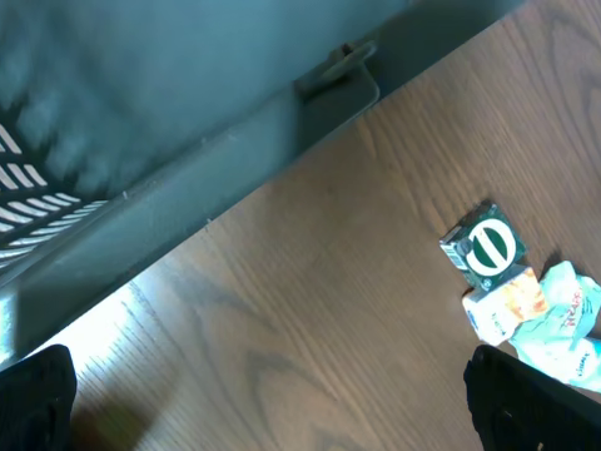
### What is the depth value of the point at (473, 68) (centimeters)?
42.9 cm

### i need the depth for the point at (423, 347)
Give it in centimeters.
43.1 cm

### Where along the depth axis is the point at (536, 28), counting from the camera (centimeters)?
44.6 cm

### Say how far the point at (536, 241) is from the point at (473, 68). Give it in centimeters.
19.7 cm

